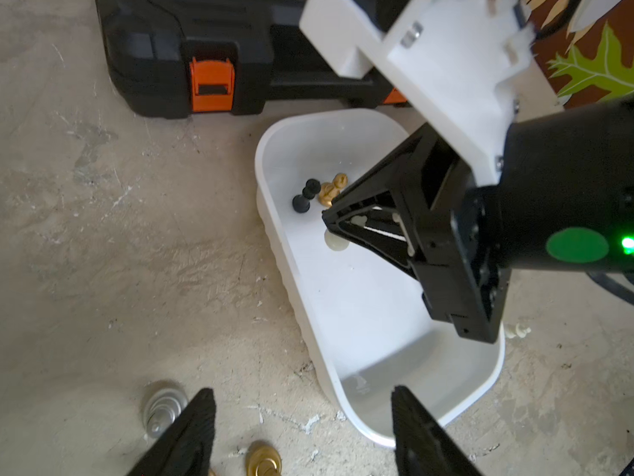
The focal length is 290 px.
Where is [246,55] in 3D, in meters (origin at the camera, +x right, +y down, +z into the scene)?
(-0.059, -0.142, 0.240)

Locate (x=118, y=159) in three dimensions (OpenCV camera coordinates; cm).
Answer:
(-17.3, -6.4, 24.6)

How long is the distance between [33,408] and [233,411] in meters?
0.126

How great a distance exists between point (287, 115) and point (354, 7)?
0.243 m

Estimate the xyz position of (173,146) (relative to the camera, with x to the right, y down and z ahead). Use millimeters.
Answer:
(-135, -80, 267)

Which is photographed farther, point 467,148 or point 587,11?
point 587,11

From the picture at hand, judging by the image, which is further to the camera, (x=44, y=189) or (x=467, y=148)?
(x=44, y=189)

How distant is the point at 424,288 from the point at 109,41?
0.862 feet

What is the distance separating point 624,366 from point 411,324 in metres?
0.328

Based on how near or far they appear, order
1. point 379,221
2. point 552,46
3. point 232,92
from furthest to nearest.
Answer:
1. point 552,46
2. point 232,92
3. point 379,221

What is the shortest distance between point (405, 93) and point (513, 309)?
0.346 m

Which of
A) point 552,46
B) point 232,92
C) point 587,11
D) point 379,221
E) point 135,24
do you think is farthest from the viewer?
point 552,46

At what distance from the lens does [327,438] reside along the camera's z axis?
0.232 meters

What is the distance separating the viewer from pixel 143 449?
0.190 m

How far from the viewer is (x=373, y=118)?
279 millimetres

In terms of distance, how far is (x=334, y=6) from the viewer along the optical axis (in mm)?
98

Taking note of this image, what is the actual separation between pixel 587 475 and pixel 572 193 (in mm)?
387

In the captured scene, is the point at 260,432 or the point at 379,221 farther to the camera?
the point at 260,432

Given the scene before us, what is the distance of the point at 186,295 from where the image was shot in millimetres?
230

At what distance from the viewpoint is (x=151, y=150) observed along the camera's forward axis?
10.17 inches

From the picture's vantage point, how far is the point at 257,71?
0.826ft

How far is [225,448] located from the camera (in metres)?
0.206

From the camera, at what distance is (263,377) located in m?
0.230
